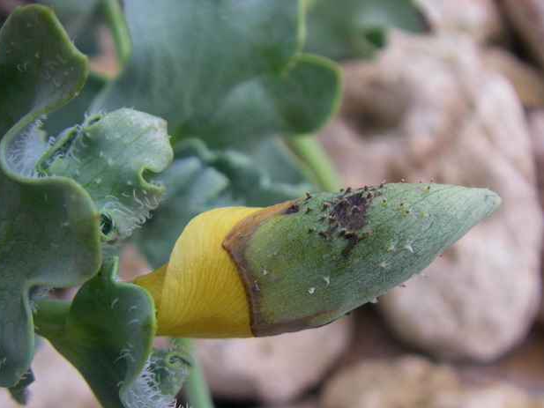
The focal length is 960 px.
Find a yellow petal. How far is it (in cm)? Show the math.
Location: (201, 281)
Edge pixels: (192, 337), (213, 210)
Size in the image = sqrt((213 - 192)**2 + (337 - 210)**2) = 129 px
Real size ~ 1.1 cm
Depth = focal length * real size / size in the image = 960 * 1.1 / 129 = 8.2 cm
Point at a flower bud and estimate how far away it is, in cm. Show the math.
Location: (305, 257)
Edge pixels: (154, 300), (498, 202)
Size in the image = sqrt((498 - 154)**2 + (300 - 202)**2) = 358 px
Real size ~ 3.0 cm
Depth = focal length * real size / size in the image = 960 * 3.0 / 358 = 8.0 cm
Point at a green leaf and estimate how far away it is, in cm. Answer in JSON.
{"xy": [122, 361], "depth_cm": 8.4}
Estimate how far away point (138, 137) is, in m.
0.083
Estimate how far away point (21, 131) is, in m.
0.084
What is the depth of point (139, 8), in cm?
11.2
